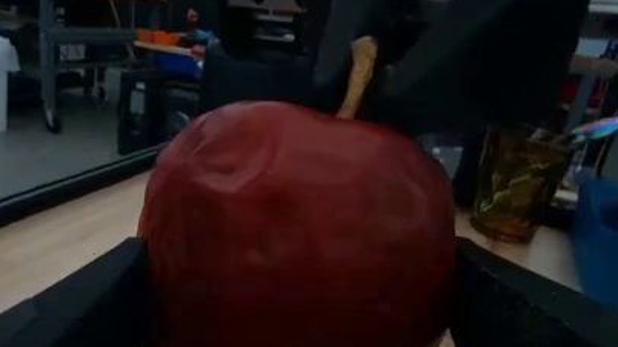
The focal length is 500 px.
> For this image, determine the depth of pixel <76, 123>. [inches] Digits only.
141.3
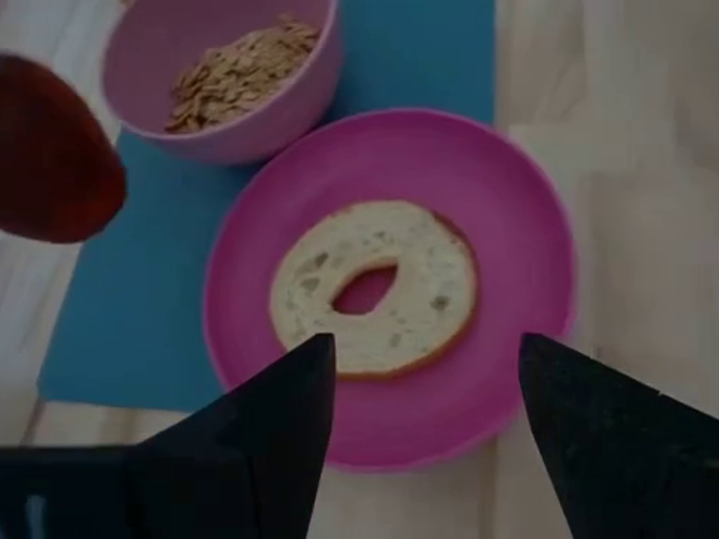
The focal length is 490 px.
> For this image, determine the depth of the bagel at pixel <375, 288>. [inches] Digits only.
10.1
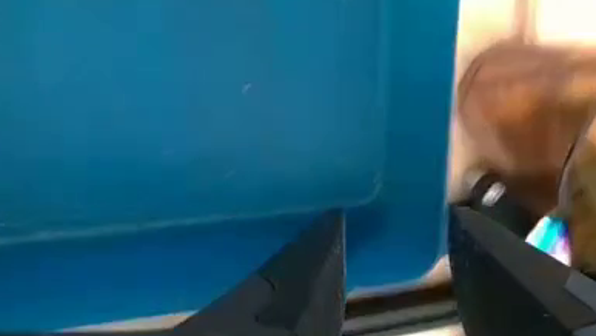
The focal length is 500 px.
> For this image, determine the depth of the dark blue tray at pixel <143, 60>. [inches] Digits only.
9.4
